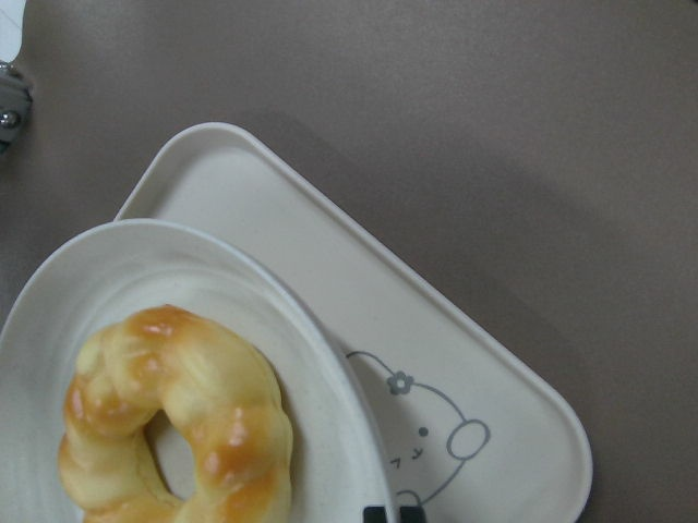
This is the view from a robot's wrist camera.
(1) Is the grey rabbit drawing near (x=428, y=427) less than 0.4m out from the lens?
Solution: yep
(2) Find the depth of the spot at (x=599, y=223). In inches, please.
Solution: 7.2in
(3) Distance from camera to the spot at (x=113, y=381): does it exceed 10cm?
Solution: yep
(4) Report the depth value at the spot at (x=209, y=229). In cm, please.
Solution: 23.2cm
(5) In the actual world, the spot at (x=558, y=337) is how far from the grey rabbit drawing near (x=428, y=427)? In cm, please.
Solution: 6.2cm
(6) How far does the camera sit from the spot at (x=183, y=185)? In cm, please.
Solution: 23.6cm
